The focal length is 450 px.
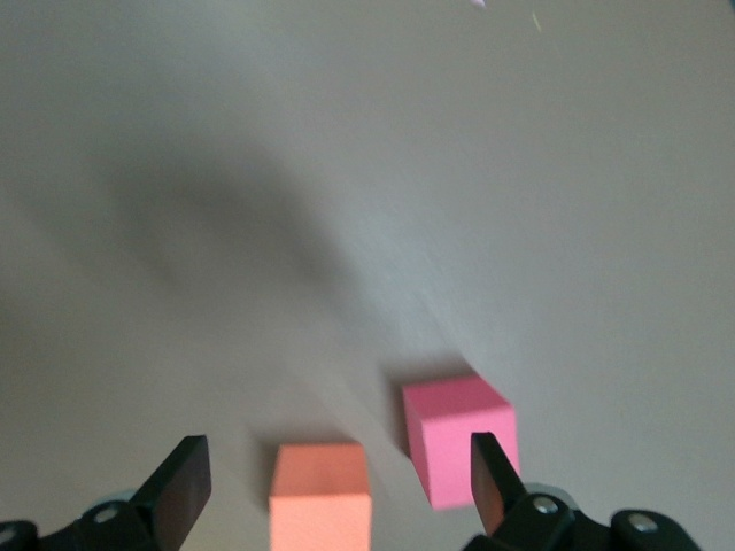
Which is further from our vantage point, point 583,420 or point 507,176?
point 583,420

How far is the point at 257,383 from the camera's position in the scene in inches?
12.16

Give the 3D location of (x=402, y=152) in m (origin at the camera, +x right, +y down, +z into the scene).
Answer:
(0.022, -0.084, 0.299)

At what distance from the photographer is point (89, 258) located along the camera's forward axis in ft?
0.94

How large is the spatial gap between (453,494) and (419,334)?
105 millimetres

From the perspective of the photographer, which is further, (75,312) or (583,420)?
(583,420)

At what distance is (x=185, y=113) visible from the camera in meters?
0.28

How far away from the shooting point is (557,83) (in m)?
0.30

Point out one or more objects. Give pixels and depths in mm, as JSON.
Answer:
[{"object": "red block", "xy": [453, 433], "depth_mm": 269}]

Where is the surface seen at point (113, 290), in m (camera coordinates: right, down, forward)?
(-0.169, 0.009, 0.289)

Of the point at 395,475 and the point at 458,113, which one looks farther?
the point at 395,475

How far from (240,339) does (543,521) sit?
242 millimetres

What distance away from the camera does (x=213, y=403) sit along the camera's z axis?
12.09 inches

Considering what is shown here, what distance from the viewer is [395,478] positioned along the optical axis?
0.33 m

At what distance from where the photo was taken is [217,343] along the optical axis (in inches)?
11.89

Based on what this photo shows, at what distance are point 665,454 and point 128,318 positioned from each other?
0.42 m

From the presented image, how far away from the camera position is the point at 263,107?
0.935 ft

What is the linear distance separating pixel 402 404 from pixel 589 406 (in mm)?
146
